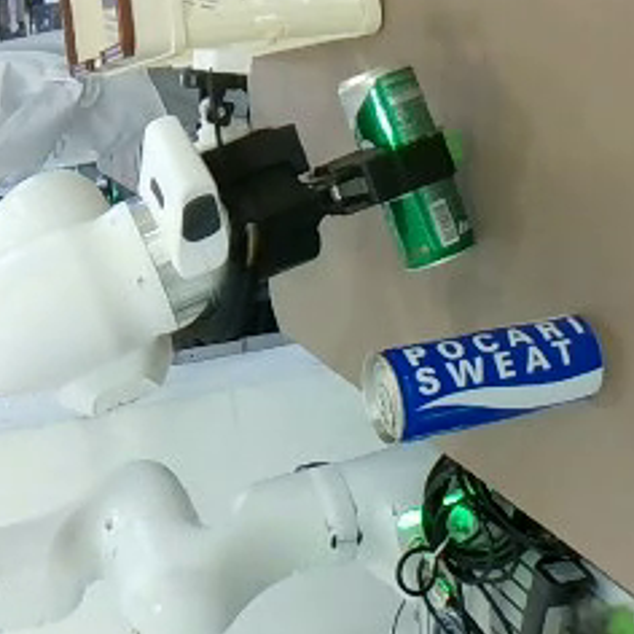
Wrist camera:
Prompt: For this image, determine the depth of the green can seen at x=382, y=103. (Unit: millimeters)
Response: 580 millimeters

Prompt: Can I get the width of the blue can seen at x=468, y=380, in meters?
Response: 0.047 meters

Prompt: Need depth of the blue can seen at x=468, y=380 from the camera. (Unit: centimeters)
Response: 50.9 centimeters

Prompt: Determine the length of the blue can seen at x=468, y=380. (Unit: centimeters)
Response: 13.8 centimeters

